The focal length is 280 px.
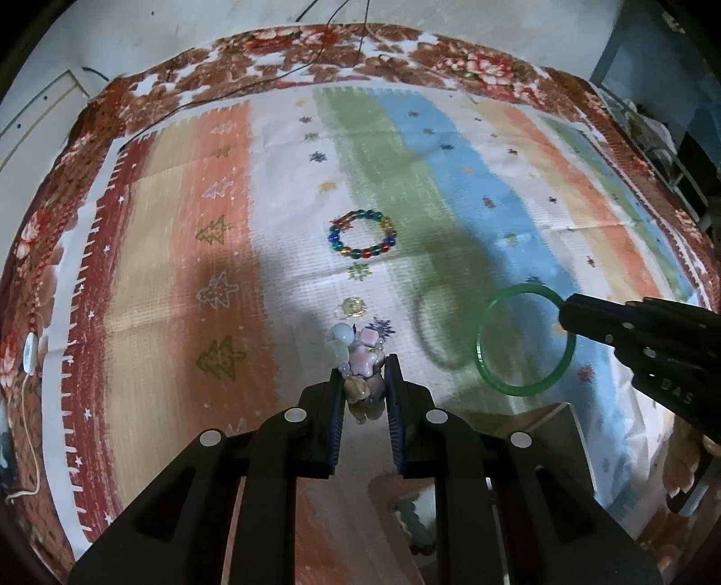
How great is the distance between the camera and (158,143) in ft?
1.049

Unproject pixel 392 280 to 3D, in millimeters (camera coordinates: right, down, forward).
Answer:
(25, -16, 251)

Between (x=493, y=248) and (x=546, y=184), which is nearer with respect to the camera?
(x=493, y=248)

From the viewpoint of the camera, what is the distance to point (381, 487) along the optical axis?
0.551 ft

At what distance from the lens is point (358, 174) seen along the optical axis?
0.311 metres

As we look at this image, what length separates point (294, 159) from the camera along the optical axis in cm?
31.3

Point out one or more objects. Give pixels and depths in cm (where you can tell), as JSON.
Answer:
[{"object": "pastel charm bracelet", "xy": [360, 360]}, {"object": "striped festive cloth", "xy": [189, 251], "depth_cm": 23.9}, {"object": "multicoloured bead bracelet", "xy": [363, 234]}]

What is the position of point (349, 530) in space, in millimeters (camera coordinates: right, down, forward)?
(-11, 168, 147)

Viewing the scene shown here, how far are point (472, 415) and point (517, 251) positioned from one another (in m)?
0.195

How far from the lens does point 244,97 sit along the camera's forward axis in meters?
0.390

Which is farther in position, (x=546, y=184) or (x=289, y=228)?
(x=546, y=184)

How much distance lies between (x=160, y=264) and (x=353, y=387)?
0.832ft

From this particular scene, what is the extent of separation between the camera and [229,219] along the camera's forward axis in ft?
0.855

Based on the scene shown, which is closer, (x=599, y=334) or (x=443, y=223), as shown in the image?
(x=599, y=334)

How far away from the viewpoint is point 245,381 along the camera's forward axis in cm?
19.2

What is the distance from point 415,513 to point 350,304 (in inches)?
6.98

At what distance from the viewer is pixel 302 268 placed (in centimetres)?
24.6

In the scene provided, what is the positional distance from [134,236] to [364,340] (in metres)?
0.316
